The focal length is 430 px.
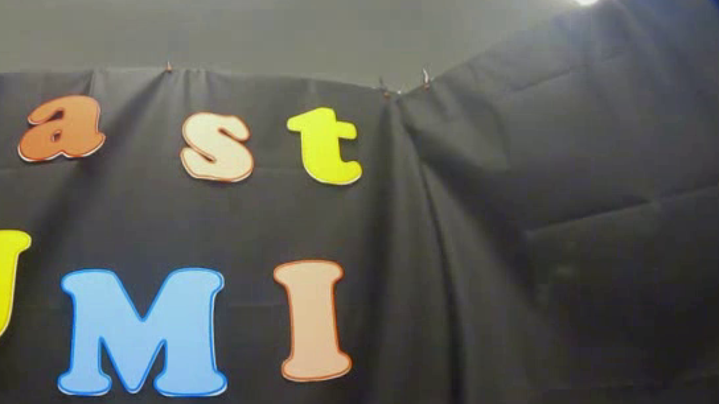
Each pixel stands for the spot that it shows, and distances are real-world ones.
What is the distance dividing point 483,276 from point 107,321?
0.858 meters

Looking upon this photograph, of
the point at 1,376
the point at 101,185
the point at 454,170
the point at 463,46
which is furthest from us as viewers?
the point at 463,46

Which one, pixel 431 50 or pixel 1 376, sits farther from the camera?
pixel 431 50

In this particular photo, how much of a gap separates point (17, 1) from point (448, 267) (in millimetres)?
2842

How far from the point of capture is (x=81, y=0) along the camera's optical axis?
1952 millimetres

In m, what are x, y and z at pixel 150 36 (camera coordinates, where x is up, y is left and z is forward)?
(1.326, 1.222, 2.386)

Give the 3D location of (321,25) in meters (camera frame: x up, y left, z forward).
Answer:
(1.309, 0.118, 2.584)

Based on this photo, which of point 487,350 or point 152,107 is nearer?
point 487,350

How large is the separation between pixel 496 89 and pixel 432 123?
25.0 cm

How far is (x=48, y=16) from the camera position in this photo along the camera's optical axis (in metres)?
1.967

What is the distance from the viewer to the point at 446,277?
102.1cm

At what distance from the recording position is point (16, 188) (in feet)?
2.536

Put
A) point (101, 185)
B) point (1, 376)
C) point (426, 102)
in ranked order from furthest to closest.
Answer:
1. point (426, 102)
2. point (101, 185)
3. point (1, 376)

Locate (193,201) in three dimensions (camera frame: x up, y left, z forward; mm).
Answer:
(7, 400, 970)

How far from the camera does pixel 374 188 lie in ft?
4.004

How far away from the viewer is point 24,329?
0.637 metres

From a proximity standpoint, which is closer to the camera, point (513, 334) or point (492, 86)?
point (513, 334)

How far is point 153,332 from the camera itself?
770 mm

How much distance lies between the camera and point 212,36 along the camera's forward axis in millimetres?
2515

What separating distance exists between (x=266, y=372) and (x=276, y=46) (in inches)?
98.51

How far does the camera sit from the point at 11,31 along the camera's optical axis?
6.378 feet

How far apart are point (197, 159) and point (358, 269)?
1.723 ft

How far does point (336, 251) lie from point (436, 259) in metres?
0.261
